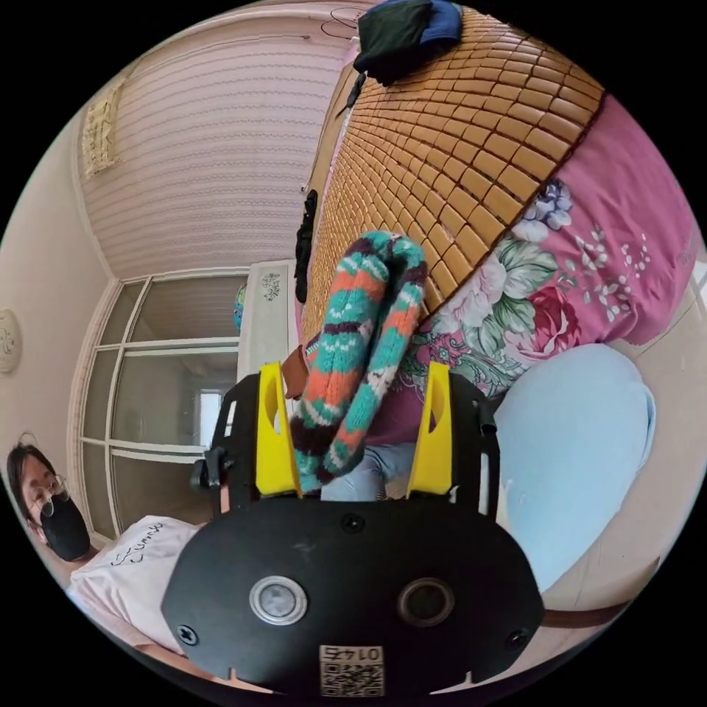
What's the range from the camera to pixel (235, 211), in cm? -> It's roughly 158.2 cm from the lens.
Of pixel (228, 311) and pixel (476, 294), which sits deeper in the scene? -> Pixel (228, 311) is more distant.
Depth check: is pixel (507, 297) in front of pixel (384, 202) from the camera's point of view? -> Yes
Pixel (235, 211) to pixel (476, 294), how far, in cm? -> approx 242.8 cm
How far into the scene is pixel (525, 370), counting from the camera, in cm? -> 16.3 cm or so.
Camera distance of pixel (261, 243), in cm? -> Roughly 199.4 cm.
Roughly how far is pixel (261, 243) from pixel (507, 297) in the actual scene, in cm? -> approx 253.9 cm
